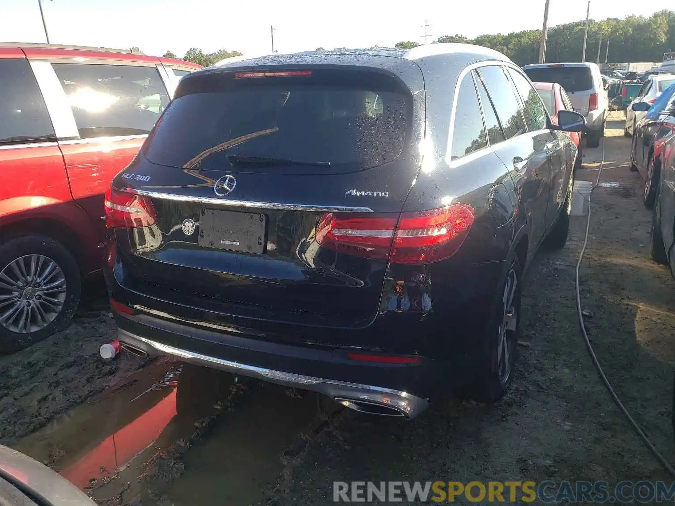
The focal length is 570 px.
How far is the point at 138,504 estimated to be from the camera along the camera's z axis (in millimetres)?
2480

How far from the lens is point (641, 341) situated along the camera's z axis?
3877mm

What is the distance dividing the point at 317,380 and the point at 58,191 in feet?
8.57

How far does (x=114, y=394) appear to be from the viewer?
3370 millimetres

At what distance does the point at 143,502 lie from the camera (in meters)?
2.49

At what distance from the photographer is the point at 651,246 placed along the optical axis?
213 inches

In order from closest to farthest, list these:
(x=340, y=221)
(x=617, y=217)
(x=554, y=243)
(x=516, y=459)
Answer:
(x=340, y=221) → (x=516, y=459) → (x=554, y=243) → (x=617, y=217)

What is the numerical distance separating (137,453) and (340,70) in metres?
2.08

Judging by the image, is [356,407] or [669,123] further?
[669,123]

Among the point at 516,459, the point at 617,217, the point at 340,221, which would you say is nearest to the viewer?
the point at 340,221

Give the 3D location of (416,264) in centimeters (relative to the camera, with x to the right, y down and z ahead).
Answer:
(31, 5, 223)

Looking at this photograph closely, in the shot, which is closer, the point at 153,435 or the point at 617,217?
the point at 153,435

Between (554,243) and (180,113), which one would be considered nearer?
(180,113)

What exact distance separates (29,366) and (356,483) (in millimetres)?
2345

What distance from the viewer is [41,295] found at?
157 inches

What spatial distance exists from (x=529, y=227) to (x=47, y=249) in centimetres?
318

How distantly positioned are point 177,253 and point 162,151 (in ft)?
1.78

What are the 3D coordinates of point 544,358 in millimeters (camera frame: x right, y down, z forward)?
(1337, 683, 3683)

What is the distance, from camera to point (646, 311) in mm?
4342

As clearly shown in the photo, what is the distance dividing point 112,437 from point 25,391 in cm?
80

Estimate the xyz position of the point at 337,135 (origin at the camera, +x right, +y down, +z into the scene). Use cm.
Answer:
(0, -50, 245)

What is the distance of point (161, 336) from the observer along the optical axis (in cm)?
271

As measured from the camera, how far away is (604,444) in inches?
111
